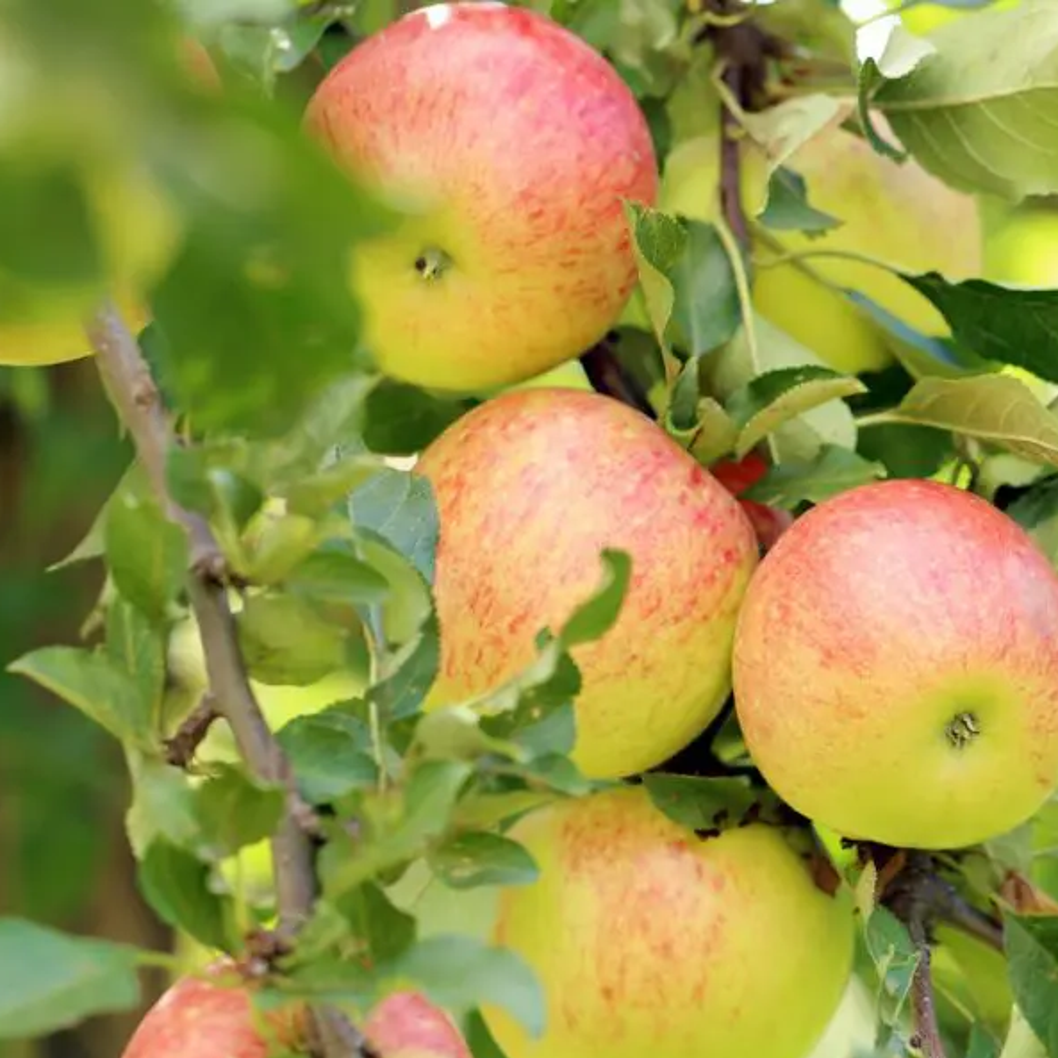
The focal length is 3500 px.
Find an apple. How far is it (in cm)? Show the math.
Position in the image: (553, 564)
Edges: (489, 402), (693, 735)
Apparent span = √((693 - 489)² + (735 - 402)²) = 391 px
Actual span ≈ 8.2 cm
Distance from the camera = focal length × actual span / apparent span = 3500 × 8.2 / 391 = 73.4 cm
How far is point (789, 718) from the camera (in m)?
0.723
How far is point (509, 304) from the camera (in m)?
0.748
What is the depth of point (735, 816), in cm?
77.8
